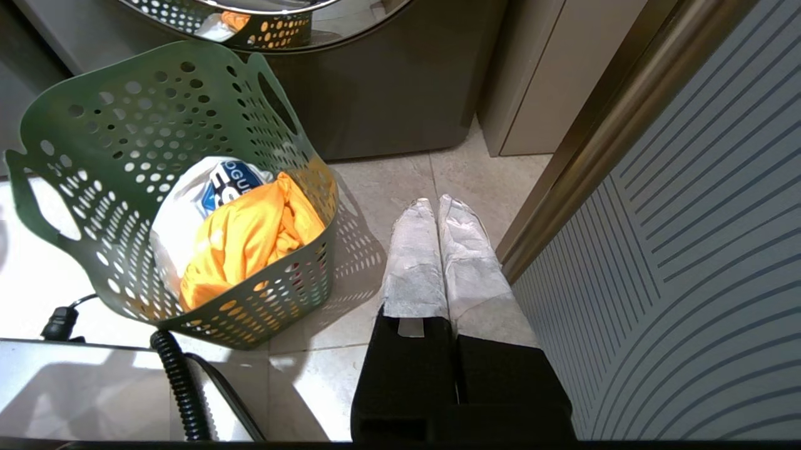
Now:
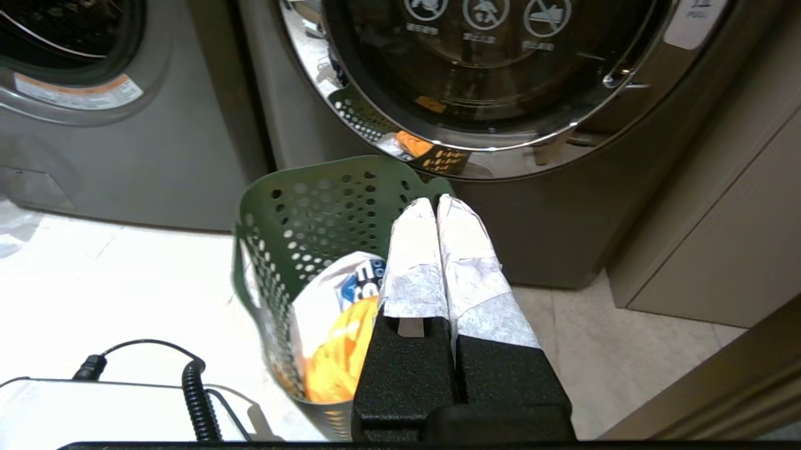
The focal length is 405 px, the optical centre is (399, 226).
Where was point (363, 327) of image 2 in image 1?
[228, 234]
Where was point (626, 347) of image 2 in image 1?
[502, 191]
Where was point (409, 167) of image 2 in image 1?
[226, 48]
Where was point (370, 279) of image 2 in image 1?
[227, 183]
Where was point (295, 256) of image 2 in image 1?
[140, 178]
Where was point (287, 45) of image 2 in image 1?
out of view
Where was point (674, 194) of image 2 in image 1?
[518, 28]
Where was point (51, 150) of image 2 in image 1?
out of view
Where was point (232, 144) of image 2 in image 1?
[1, 59]
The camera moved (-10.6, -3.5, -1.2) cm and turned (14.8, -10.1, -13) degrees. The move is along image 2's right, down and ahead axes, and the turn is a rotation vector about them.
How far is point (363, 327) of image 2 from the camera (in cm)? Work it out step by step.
Same point in image 1: (228, 234)
Lens distortion: small
With the camera's turn undone = (228, 234) rotated by (-14.8, 10.1, 13) degrees = (294, 307)
Disparity in x = 294 - 363 = -69 px
Pixels from centre = 294 - 399 = -105 px
Depth = (focal length × move right - pixels from centre × move ahead) / disparity = (405 × (-10.6) - (-105) × (-1.2)) / (-69) = (-4293 - 126) / (-69) = -4419 / (-69) = 64.0 cm
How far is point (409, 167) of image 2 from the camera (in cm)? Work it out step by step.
Same point in image 1: (226, 48)
Lens distortion: small
With the camera's turn undone = (226, 48) rotated by (-14.8, 10.1, 13) degrees = (342, 145)
Disparity in x = 342 - 409 = -67 px
Pixels from centre = 342 - 399 = -57 px
Depth = (focal length × move right - pixels from centre × move ahead) / disparity = (405 × (-10.6) - (-57) × (-1.2)) / (-67) = (-4293 - 68.4) / (-67) = -4361.4 / (-67) = 65.1 cm
